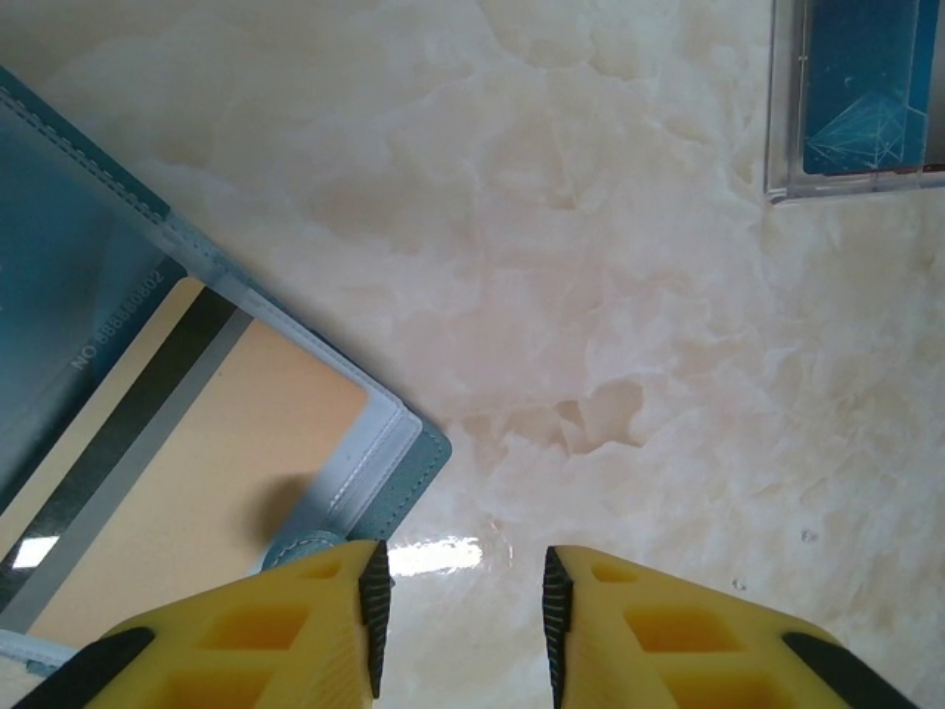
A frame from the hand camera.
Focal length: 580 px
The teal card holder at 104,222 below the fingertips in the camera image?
no
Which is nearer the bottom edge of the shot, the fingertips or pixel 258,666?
pixel 258,666
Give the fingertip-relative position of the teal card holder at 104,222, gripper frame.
77 millimeters left / 45 millimeters up / 53 millimeters forward
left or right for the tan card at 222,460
left
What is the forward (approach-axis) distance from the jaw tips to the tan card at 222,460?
44 millimeters
